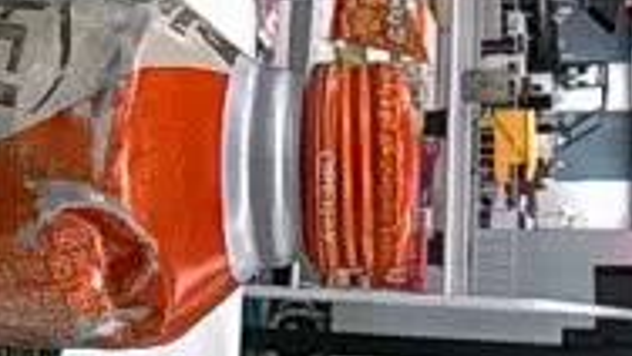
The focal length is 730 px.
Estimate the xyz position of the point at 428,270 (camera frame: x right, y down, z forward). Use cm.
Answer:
(23.9, 19.6, 154.5)

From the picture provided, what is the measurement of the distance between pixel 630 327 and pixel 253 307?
4.226 feet

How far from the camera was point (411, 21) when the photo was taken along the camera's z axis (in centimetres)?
157.8

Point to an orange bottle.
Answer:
(176, 186)

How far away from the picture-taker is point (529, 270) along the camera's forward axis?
2112 mm

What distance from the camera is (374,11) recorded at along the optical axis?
154.6cm

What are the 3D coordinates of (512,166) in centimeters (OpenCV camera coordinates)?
(212.8, -12.9, 783.5)

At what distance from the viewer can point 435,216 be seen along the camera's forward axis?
1528 mm

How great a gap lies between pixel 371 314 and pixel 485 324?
34.8 cm

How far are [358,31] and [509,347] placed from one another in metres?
0.71

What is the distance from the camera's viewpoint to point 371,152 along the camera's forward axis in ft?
0.45

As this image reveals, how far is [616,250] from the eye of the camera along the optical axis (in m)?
2.04

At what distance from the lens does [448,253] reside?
1235mm

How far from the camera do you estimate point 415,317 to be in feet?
7.25

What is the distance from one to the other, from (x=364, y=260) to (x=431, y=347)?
135.7cm
